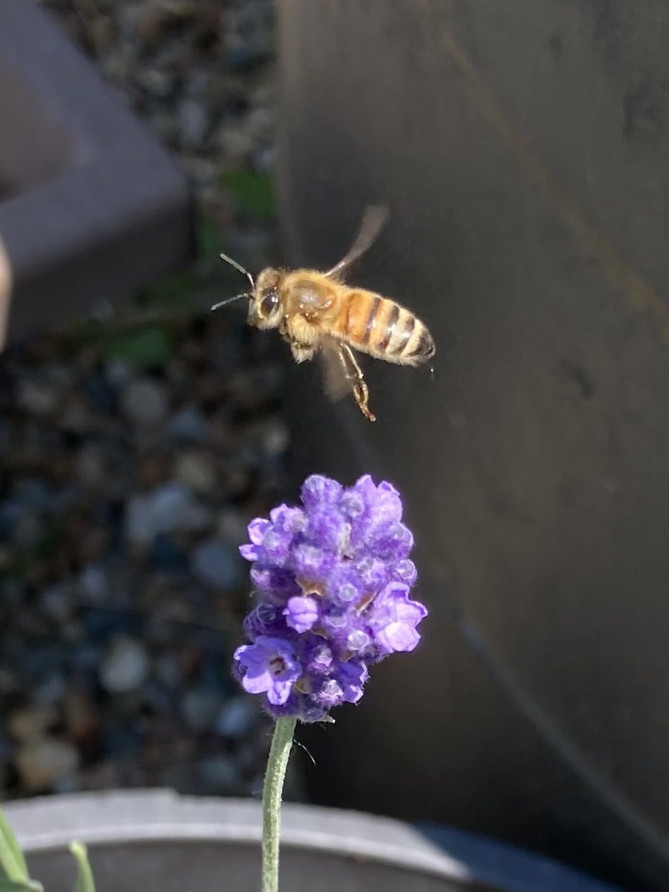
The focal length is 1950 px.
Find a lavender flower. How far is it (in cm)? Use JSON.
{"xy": [327, 595], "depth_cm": 18.5}
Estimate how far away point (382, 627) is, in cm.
18.7
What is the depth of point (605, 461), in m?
0.245
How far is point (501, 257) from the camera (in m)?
0.245
